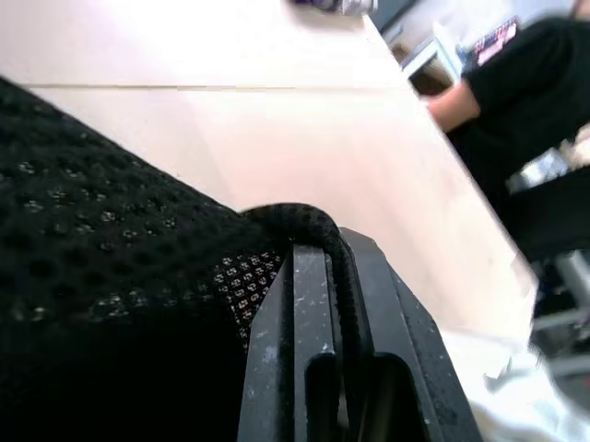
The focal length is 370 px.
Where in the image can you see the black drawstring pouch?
(110, 303)

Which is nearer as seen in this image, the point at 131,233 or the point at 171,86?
the point at 131,233

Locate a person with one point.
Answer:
(530,110)

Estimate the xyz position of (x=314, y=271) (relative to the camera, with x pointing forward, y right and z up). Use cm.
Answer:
(6.9, 0.4, -0.9)

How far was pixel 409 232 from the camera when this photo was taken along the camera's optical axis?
35.4 cm

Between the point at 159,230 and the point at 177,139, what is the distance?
154mm

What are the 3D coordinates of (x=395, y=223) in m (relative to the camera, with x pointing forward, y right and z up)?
(0.343, 0.095, -0.001)

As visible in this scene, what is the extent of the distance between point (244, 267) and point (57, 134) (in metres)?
0.052

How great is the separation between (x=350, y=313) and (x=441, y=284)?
319 millimetres

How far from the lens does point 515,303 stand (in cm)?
45.7

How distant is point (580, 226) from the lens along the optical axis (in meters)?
0.810

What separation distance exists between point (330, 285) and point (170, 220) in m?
0.039

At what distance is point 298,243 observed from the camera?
0.259ft

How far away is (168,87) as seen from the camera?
0.231 metres

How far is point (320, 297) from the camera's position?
63 mm

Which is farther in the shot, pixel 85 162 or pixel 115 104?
pixel 115 104

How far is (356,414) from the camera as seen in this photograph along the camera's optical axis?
0.059 metres

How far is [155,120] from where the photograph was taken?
0.697 ft

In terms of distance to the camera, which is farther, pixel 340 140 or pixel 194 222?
pixel 340 140
